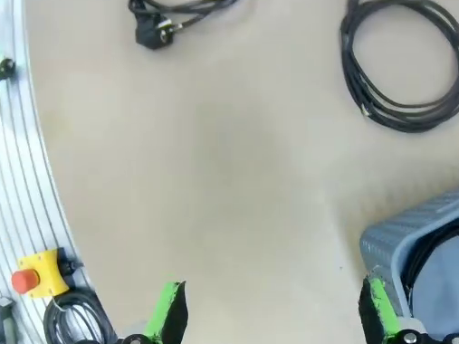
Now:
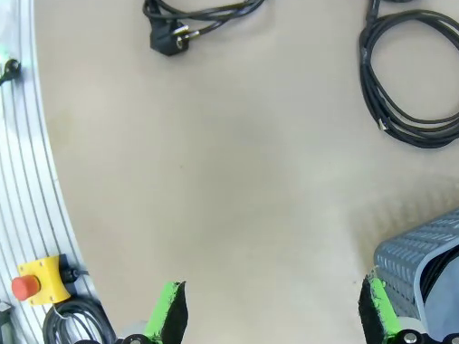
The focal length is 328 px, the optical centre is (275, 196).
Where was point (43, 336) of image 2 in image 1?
[43, 328]
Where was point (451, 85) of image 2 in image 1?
[436, 69]
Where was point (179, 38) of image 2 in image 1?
[163, 32]
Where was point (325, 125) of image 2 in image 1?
[308, 112]
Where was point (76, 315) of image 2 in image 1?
[75, 307]
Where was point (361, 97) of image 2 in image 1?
[344, 83]
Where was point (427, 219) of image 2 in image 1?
[414, 204]
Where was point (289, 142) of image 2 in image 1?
[272, 130]
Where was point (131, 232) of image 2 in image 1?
[122, 222]
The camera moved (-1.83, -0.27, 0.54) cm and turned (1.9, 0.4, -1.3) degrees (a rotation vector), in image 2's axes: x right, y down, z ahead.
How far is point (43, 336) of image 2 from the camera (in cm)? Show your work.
Same point in image 1: (43, 328)
Lens distortion: too large to triangulate
Estimated depth: about 44.0 cm
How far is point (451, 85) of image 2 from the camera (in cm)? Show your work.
Same point in image 1: (436, 69)
Lens distortion: too large to triangulate
Estimated depth: about 34.0 cm
